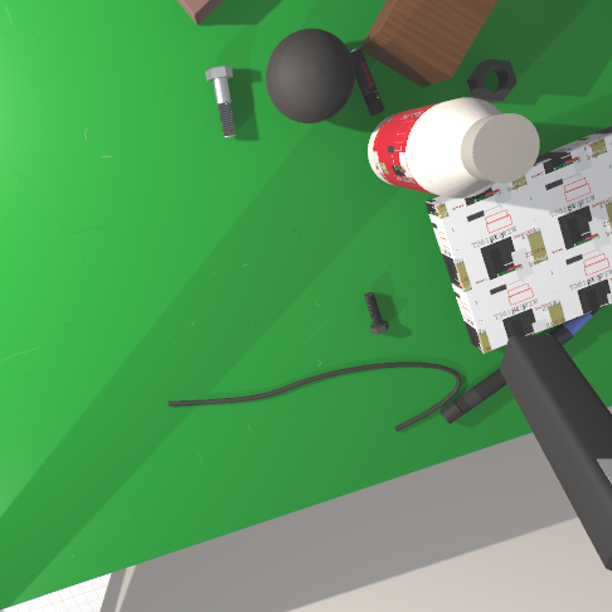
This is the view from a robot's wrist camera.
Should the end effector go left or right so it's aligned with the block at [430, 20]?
right

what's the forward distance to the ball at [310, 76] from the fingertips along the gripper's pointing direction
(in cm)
25 cm

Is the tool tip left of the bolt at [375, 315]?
yes

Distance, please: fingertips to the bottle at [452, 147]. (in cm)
20 cm

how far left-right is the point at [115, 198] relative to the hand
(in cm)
left: 10 cm

